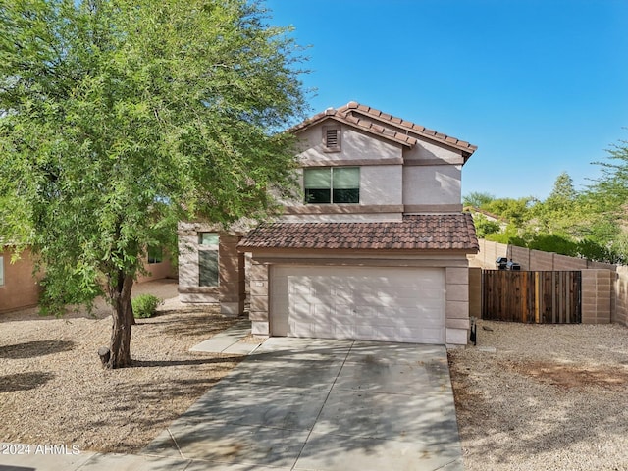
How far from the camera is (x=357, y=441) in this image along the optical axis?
6254 mm

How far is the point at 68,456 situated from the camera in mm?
5883

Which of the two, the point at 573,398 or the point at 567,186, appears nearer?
the point at 573,398

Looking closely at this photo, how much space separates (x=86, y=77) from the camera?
23.0ft

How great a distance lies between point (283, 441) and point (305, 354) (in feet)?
15.0

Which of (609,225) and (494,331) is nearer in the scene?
(494,331)

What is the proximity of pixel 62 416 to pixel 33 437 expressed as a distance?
71 centimetres

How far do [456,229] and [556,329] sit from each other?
545 cm

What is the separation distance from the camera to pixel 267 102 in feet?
33.2

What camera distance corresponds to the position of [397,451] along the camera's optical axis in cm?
593

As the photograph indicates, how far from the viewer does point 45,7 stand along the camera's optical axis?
7.53 m

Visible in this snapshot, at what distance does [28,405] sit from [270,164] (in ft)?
23.8

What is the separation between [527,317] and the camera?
14.4 m

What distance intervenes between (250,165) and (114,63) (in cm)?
334

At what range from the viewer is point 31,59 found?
289 inches

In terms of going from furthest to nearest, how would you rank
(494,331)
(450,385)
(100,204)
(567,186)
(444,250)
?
(567,186), (494,331), (444,250), (450,385), (100,204)

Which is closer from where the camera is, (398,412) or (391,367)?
(398,412)

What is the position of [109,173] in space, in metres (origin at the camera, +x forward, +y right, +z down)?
(7.08, -3.70, -1.13)

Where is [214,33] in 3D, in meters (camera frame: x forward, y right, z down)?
(8.20, -2.09, -4.23)

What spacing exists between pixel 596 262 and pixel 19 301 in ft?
77.9

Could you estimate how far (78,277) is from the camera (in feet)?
26.7

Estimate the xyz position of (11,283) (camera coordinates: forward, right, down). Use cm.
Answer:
(1677, -1297, 204)

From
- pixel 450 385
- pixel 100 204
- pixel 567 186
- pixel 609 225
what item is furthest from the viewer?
pixel 567 186
